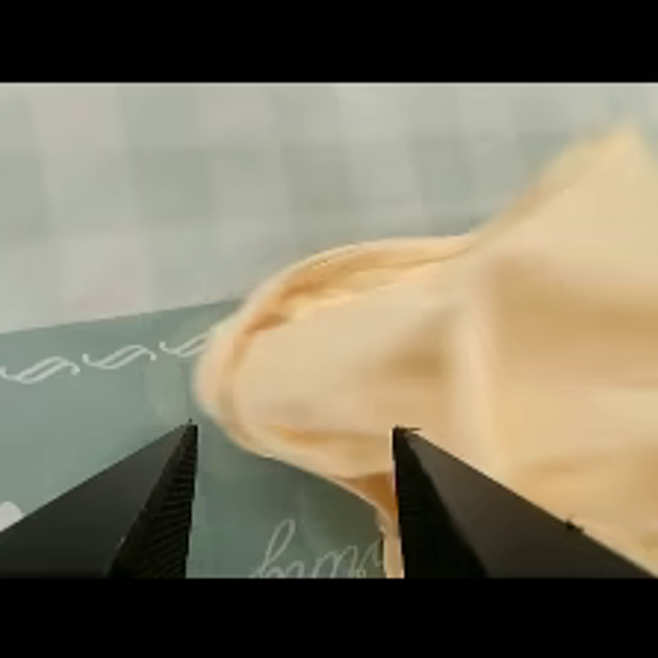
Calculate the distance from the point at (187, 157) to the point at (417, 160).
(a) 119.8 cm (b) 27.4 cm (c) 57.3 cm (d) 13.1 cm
d
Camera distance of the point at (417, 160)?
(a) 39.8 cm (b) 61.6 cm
a
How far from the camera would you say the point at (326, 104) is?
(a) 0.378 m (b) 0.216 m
a
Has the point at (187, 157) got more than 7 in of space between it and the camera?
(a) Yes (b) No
a
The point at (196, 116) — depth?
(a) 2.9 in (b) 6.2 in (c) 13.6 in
c
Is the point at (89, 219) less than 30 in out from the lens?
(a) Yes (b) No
a
